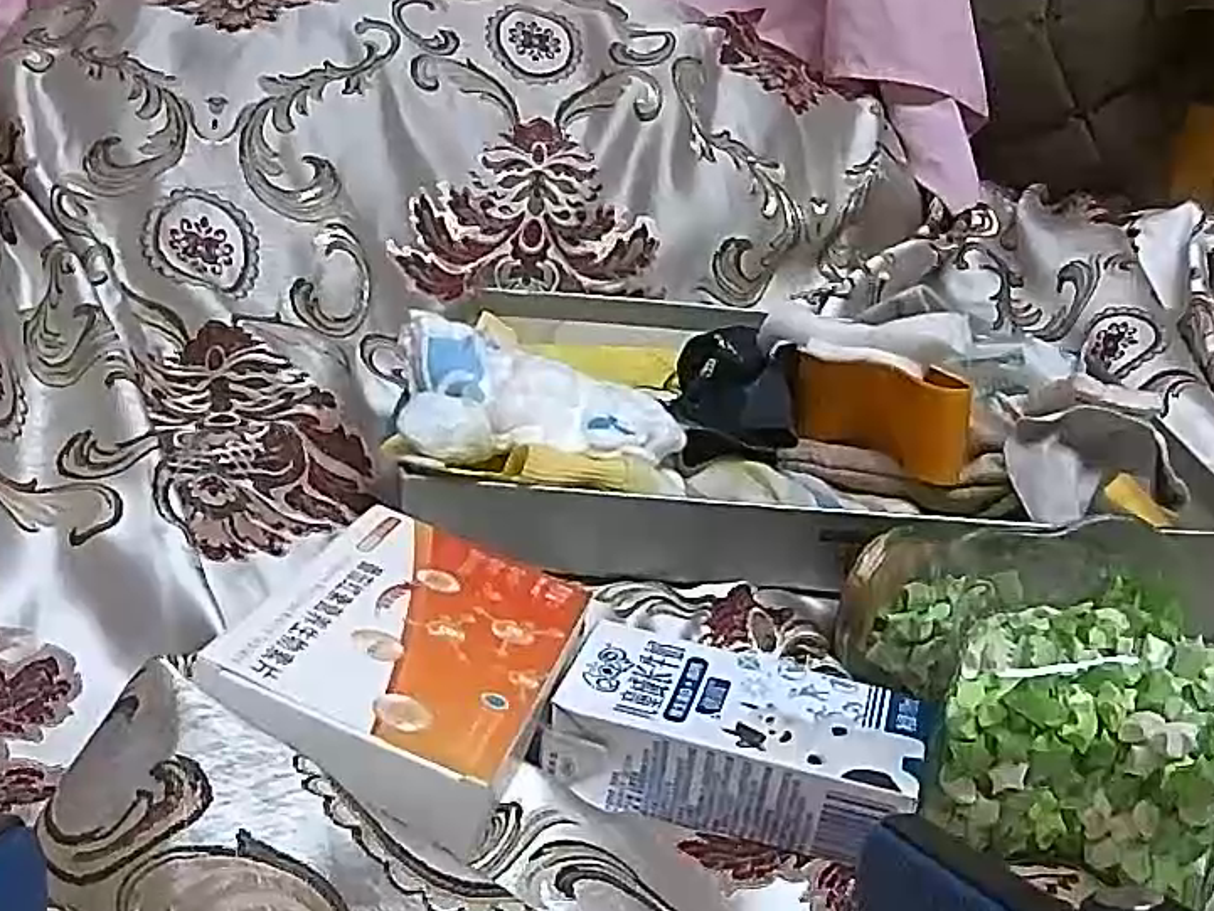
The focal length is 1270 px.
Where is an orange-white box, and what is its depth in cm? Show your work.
Location: (404, 665)
Edge pixels: (279, 599), (534, 725)
Size in pixels = √((534 − 279)² + (725 − 599)²) = 284 px
Real size ≈ 7.1 cm
Depth = focal length × real size ÷ size in pixels = 1270 × 7.1 ÷ 284 = 31.8 cm
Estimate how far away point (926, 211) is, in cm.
82.8
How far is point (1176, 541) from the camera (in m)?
0.41
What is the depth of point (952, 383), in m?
0.48
